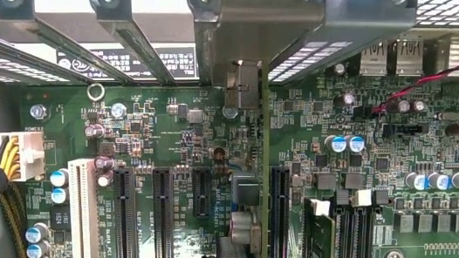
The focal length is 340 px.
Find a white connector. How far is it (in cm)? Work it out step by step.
Location: (30, 141)
Endpoints: (19, 131), (22, 182)
Span in the image = sqrt((22 - 19)^2 + (182 - 131)^2) = 51 px
True span ≈ 2.4 cm
Depth = focal length * true span / span in the image = 340 * 2.4 / 51 = 16.0 cm
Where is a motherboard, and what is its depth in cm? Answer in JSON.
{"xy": [381, 213], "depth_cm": 19.0}
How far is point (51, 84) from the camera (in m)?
0.17
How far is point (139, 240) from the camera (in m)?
0.19
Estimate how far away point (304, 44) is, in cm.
8.8
